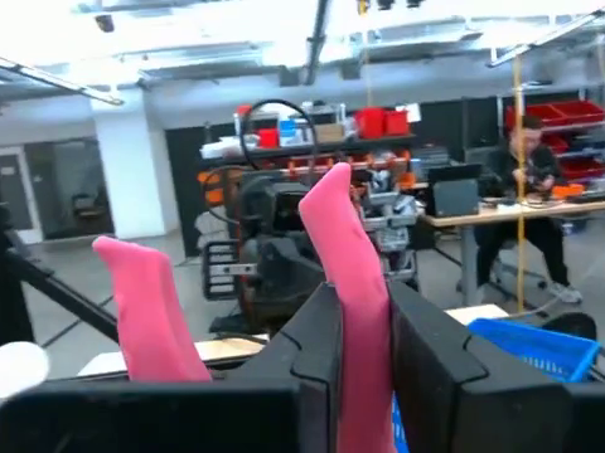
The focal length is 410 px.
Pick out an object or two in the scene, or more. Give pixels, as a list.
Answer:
- person (527, 164)

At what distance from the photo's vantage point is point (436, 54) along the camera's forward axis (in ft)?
14.978

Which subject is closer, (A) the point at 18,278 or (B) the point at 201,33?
(A) the point at 18,278

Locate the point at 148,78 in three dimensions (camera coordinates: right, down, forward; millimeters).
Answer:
(-1807, -1740, 4839)

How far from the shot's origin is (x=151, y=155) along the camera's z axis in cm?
506.9

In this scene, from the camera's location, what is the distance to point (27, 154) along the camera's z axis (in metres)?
5.034

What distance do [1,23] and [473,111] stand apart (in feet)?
14.777

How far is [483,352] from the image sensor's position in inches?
2.54

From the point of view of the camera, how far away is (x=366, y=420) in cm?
8.6

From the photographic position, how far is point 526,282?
308.0cm

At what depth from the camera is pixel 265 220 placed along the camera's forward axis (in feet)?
1.477

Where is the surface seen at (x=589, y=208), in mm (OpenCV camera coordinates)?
(1529, -98, 2069)

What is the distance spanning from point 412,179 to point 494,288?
4.516 ft

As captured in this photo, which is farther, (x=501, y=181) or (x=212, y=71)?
(x=212, y=71)

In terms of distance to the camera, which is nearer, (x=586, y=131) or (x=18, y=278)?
(x=18, y=278)

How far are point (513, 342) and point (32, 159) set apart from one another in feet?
18.937

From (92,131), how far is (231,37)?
7.117 ft

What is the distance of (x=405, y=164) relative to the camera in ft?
7.188
